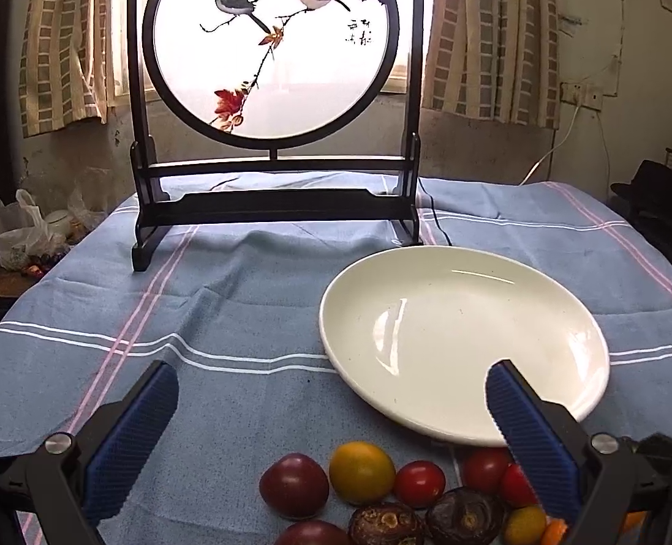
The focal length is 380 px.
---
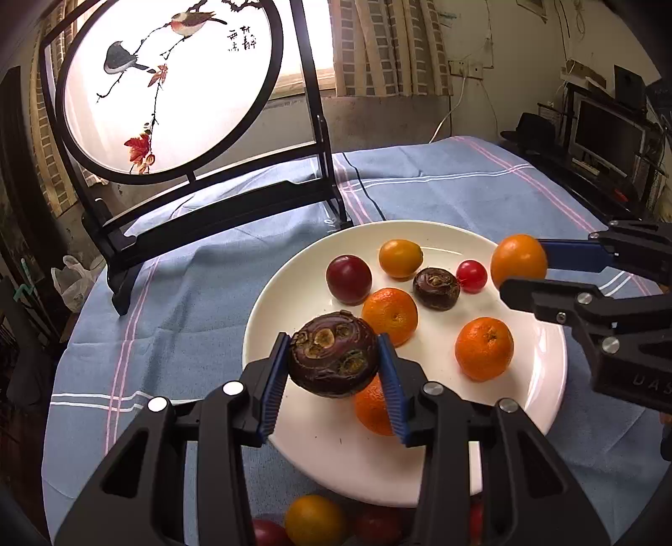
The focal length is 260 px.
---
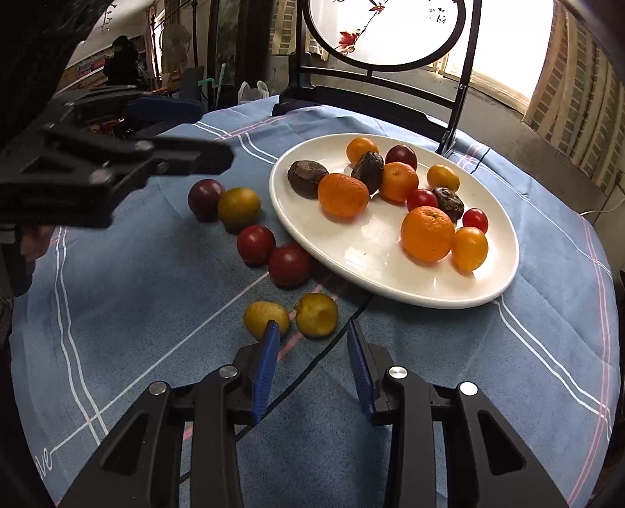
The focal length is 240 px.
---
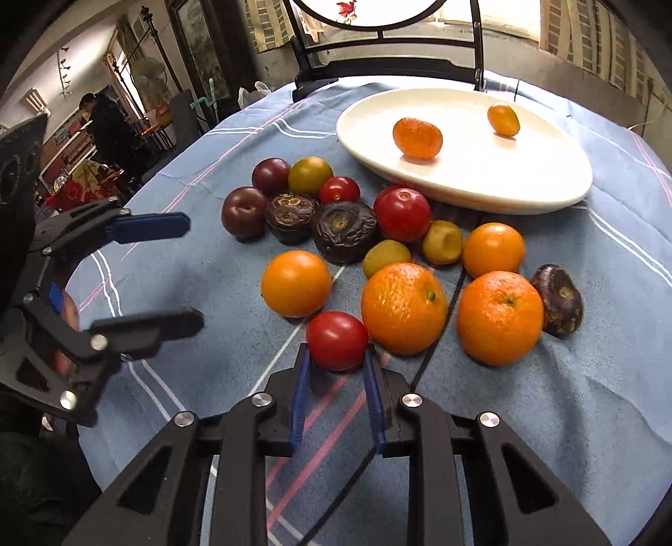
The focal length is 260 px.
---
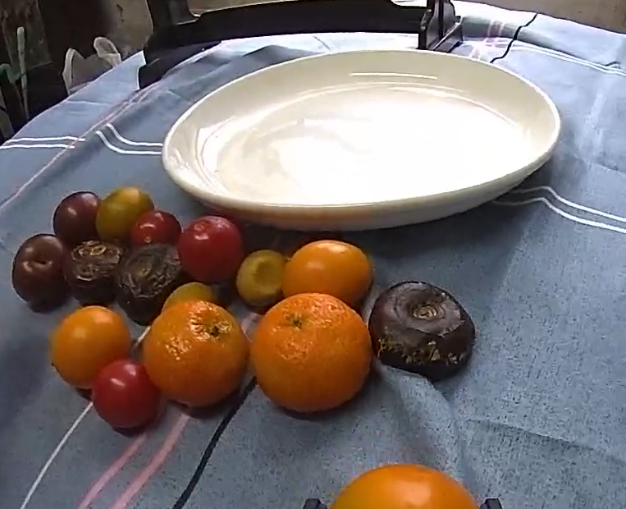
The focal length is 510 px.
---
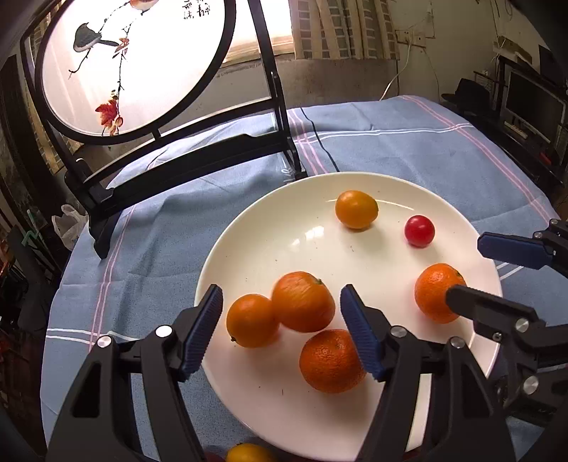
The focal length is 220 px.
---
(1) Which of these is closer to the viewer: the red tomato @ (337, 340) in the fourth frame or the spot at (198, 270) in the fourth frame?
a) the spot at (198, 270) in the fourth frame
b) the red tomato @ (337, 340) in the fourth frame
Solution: b
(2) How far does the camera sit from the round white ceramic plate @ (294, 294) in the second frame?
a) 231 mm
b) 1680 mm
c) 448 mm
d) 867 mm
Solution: a
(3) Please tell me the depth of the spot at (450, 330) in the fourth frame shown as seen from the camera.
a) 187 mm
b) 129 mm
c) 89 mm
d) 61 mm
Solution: b
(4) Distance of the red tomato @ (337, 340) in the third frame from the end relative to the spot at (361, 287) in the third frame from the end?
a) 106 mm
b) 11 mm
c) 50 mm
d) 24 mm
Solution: c
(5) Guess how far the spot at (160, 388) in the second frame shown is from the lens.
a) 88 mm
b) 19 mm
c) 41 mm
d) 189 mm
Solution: d
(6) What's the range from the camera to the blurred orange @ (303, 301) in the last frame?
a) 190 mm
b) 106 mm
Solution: b
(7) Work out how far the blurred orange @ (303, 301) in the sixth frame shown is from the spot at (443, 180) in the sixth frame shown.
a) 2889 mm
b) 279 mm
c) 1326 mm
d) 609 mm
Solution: b
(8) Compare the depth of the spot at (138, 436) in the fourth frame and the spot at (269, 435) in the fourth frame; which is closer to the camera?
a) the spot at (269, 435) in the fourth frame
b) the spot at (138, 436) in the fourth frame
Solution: a
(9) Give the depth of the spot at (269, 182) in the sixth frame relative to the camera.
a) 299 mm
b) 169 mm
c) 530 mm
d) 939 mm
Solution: a
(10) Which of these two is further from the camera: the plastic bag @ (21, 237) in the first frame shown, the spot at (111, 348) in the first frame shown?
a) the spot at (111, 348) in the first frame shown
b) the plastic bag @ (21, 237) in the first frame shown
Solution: b
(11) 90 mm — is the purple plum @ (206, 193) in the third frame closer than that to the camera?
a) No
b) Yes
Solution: a
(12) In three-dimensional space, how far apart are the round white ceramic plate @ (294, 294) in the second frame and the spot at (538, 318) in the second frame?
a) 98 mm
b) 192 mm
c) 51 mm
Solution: b
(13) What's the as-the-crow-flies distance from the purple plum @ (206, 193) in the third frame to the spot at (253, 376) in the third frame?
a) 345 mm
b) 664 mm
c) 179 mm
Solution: c
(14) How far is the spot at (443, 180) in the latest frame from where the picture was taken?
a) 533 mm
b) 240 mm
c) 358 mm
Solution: b
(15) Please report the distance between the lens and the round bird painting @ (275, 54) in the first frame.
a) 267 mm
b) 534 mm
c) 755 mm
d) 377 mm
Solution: d
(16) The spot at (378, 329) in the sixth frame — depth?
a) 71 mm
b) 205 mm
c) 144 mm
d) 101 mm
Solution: a
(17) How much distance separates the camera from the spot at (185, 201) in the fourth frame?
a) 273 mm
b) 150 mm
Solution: a
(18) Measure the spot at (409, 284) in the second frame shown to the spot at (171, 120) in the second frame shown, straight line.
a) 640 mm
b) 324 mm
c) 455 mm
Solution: b
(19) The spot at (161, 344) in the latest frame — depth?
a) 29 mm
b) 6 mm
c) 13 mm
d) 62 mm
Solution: d
